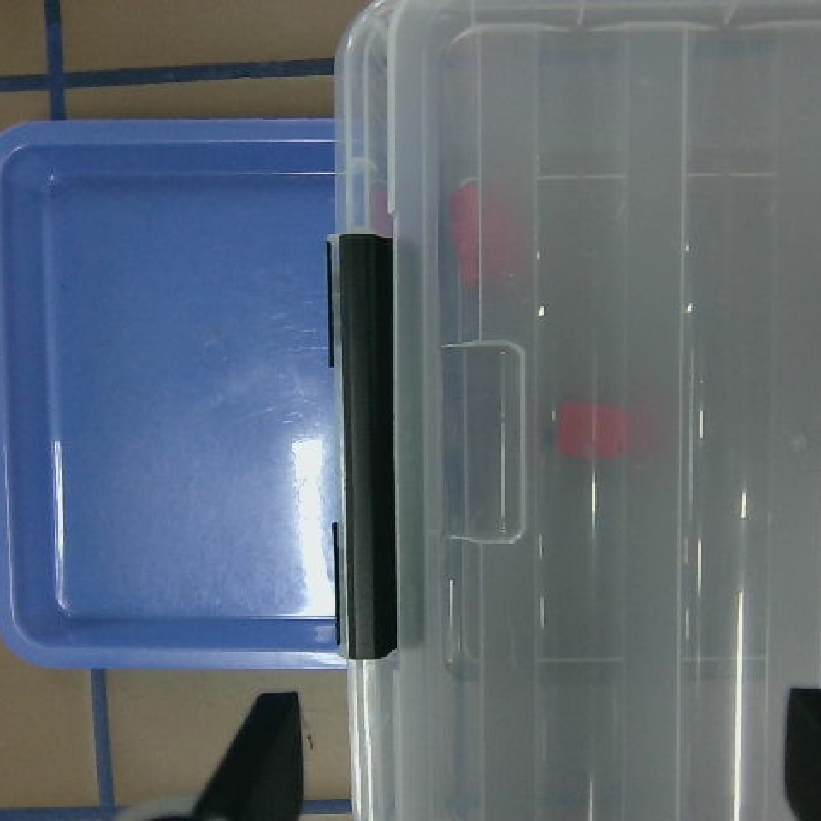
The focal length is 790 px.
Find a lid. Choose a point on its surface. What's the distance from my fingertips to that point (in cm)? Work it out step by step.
Where the fingertips would meet: pixel (547, 697), depth: about 16.0 cm
Lid: pixel (165, 491), depth: about 50.9 cm
Forward = object depth - fingertip depth = 50.9 - 16.0 = 34.9 cm
Right of the fingertips: about -22.1 cm
Down from the fingertips: about -0.6 cm
Total distance = sqrt(forward^2 + right^2 + down^2) = sqrt(34.9^2 + (-22.1)^2 + (-0.6)^2) = 41.3 cm
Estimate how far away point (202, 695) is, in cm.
51.8
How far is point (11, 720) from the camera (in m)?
0.521
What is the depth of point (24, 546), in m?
0.497
